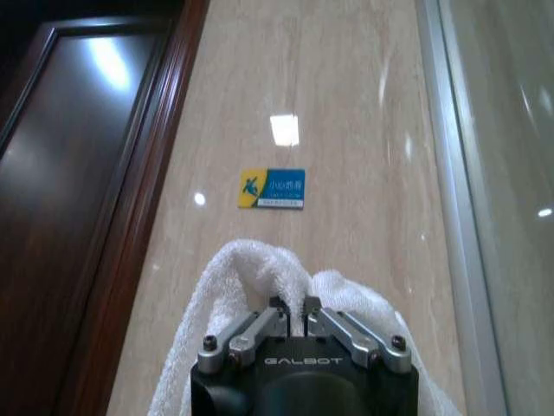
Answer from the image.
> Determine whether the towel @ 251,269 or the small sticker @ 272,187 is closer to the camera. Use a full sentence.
Checking the towel @ 251,269 against the small sticker @ 272,187, the one with less depth is the towel.
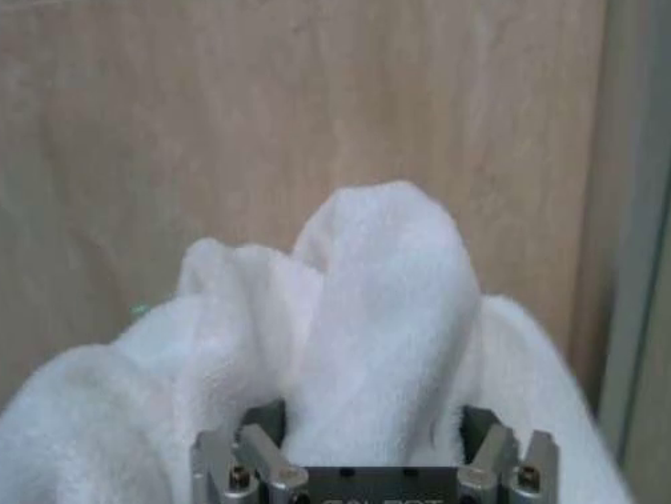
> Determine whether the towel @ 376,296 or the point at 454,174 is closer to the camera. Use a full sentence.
Checking the towel @ 376,296 against the point at 454,174, the one with less depth is the towel @ 376,296.
